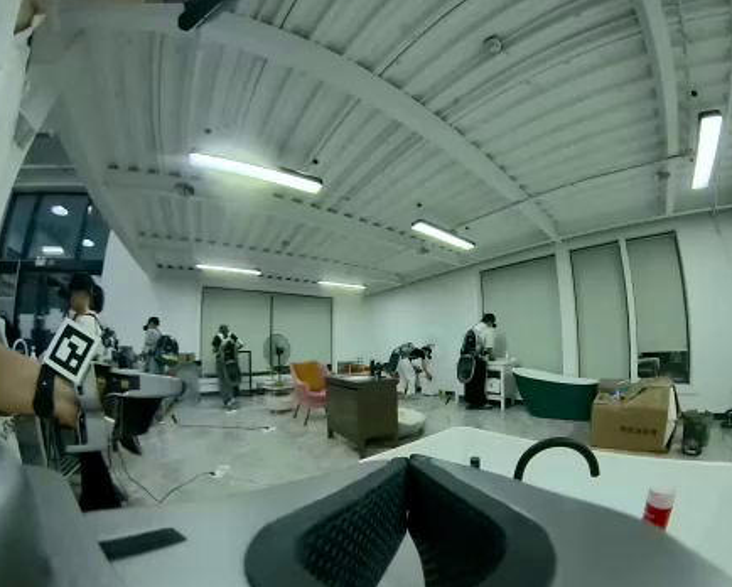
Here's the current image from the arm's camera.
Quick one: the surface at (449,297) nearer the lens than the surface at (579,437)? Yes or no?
No.
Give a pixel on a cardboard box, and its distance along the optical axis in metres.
(631,415), 1.37 m
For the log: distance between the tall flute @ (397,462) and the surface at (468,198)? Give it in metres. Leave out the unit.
Can't see any tall flute.
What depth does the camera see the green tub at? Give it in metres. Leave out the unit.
2.71
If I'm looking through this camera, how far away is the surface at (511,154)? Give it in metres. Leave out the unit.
2.17
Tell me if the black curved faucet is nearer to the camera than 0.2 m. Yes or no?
No.
